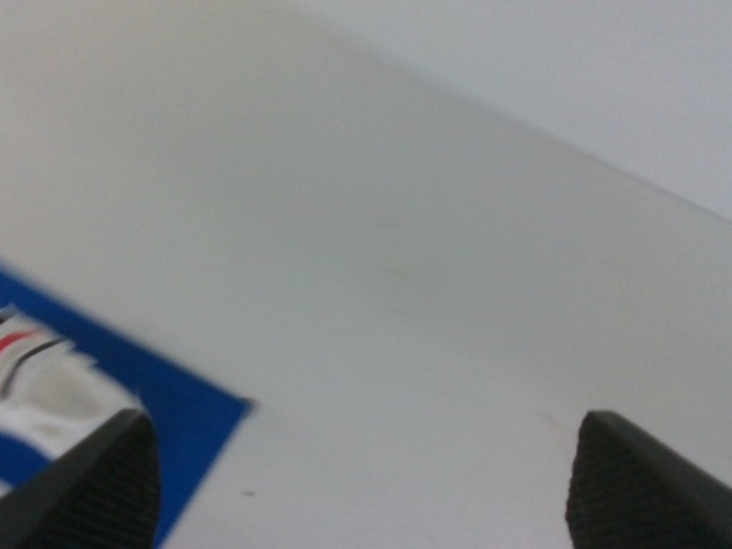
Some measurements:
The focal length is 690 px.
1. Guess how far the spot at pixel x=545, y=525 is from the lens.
That's 15.7 in.
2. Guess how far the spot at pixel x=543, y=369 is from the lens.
That's 17.7 in.
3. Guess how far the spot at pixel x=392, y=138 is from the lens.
That's 20.9 in.
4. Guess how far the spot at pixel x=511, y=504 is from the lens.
That's 15.8 in.
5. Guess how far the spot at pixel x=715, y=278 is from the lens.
That's 19.9 in.
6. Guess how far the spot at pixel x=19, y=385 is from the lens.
That's 14.6 in.
